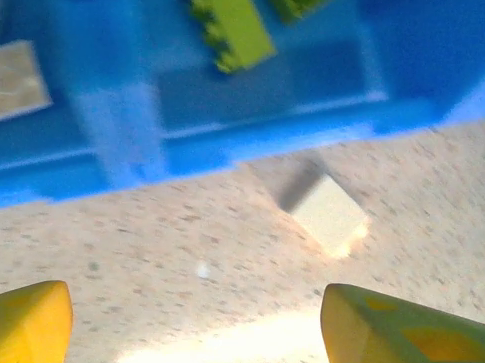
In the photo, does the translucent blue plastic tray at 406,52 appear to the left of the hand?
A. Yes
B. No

B

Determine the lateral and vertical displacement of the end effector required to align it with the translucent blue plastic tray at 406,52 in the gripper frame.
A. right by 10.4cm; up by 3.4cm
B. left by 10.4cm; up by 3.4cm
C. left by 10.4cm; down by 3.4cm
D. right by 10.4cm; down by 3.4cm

A

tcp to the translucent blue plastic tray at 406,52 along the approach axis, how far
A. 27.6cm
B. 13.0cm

B

